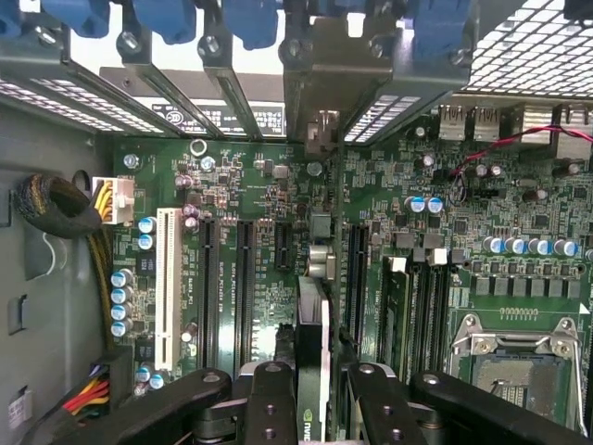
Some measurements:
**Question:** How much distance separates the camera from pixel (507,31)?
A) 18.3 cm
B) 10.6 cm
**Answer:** B

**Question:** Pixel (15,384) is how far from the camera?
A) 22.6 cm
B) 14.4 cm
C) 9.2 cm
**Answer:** B

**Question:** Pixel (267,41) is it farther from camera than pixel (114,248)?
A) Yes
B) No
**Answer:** B

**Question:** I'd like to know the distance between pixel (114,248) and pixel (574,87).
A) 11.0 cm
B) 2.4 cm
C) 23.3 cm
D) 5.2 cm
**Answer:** C

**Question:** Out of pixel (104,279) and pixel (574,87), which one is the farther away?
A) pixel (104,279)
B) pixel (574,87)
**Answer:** A

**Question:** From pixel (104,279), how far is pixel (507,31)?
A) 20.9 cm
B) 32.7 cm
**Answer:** A

